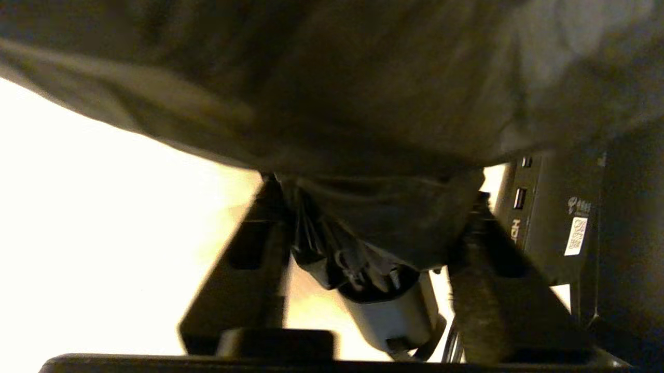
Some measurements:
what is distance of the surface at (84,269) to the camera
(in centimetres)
18.3

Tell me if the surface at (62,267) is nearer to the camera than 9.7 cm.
No

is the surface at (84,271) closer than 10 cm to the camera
No

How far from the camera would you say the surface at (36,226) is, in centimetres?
17.1

